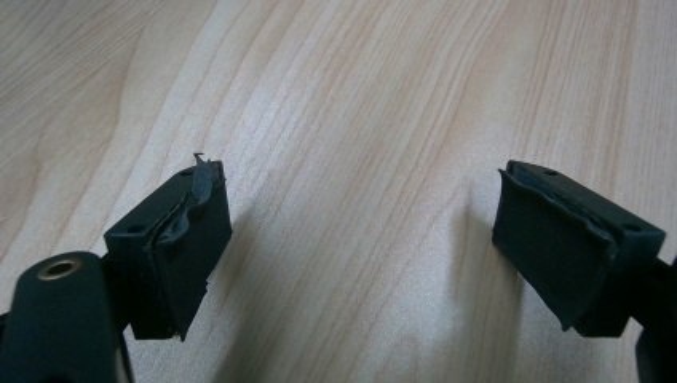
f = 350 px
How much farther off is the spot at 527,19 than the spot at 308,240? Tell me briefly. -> Looks like 3.6 cm.
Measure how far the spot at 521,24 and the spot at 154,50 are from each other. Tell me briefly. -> I get 14.3 cm.
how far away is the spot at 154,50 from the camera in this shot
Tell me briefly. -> 13.1 cm.
